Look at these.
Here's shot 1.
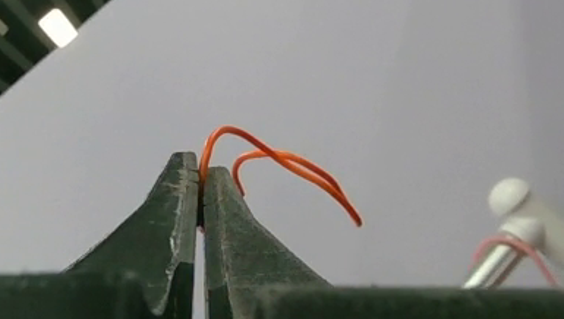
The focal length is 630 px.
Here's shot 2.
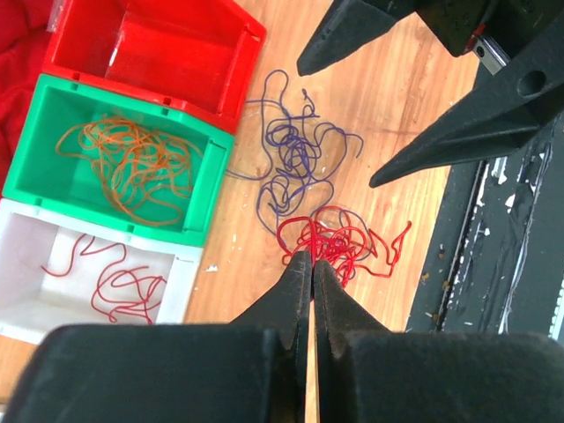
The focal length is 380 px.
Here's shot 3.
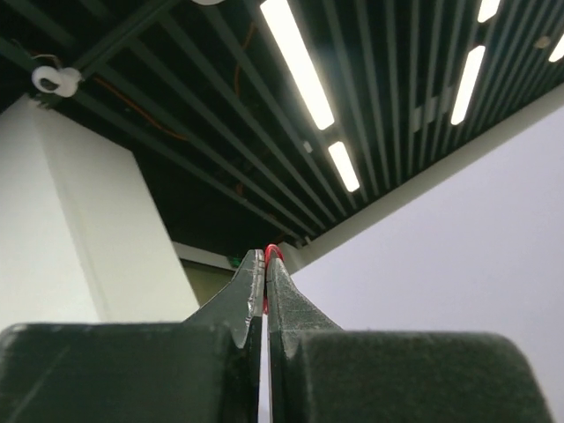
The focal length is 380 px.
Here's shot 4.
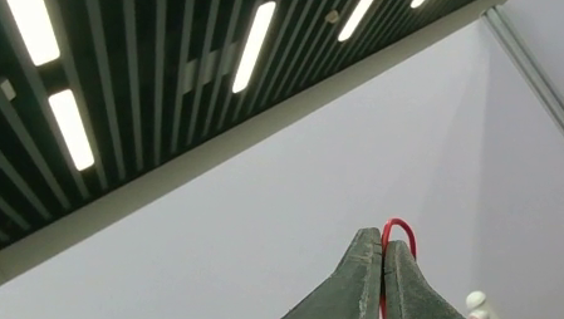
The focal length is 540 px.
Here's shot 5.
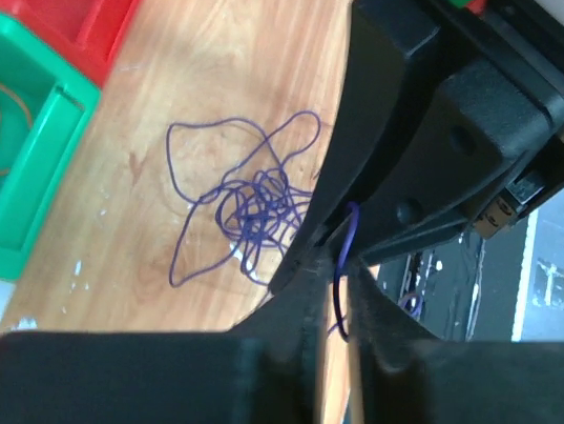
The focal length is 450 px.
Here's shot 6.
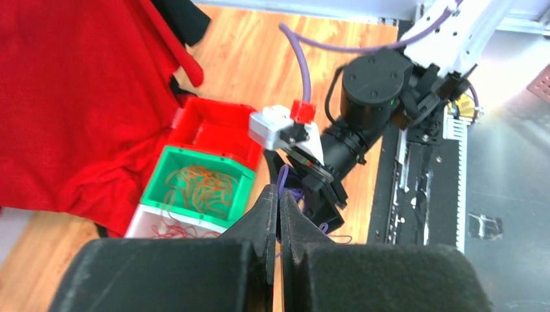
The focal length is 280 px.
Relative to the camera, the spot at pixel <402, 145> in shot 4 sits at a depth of 89.9 cm.
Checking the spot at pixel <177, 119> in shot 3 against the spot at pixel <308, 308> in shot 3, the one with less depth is the spot at pixel <308, 308> in shot 3.
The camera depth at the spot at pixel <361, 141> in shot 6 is 32.9 cm.
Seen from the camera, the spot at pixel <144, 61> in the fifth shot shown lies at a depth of 33.4 cm.
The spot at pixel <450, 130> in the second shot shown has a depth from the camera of 15.0 cm.
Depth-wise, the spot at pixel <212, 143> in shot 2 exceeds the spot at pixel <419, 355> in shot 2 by 36.0 cm.
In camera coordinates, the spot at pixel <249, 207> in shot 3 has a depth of 303.8 cm.
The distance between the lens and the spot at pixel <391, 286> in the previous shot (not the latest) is 38.0 cm.
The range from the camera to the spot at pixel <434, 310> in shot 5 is 38.5 cm.
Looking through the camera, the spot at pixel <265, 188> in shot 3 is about 297.8 cm away.
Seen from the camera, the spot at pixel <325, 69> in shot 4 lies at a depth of 469.7 cm.
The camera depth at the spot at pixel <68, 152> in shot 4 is 334.7 cm.
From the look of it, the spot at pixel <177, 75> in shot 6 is 65.7 cm from the camera.
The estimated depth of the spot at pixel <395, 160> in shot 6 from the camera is 57.9 cm.
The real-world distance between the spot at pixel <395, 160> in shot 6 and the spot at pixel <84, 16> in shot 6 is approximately 58.7 cm.
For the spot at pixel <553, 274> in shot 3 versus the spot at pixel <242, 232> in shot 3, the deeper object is the spot at pixel <242, 232> in shot 3.
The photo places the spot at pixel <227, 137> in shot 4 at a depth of 452.3 cm.
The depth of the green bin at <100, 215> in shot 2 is 36.1 cm.
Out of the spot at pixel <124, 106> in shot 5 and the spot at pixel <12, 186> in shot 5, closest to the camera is the spot at pixel <12, 186> in shot 5.
